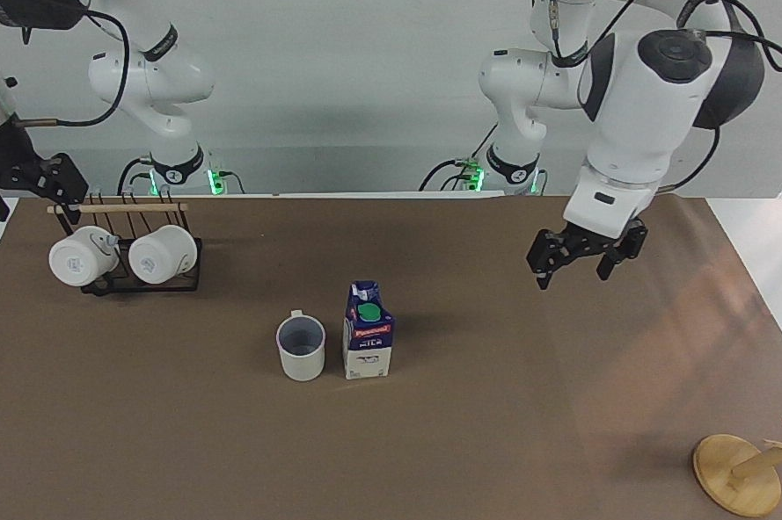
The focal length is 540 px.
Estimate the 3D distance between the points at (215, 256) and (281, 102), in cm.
81.8
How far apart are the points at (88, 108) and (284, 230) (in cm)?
100.8
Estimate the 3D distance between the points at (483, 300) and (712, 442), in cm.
45.4
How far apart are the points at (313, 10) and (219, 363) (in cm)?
106.8
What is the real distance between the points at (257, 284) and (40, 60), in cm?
110.4
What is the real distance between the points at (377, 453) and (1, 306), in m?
0.781
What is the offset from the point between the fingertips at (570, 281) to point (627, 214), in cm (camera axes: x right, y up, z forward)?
-1.7, 6.5, -19.3
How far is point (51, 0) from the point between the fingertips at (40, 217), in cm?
28.9
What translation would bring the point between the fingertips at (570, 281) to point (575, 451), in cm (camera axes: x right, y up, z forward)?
5.9, -28.0, 12.2
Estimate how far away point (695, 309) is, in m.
1.083
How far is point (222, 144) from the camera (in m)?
1.862
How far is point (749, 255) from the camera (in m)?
1.173
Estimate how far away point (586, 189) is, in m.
0.606
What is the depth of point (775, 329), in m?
1.062
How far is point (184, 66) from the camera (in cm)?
107.5
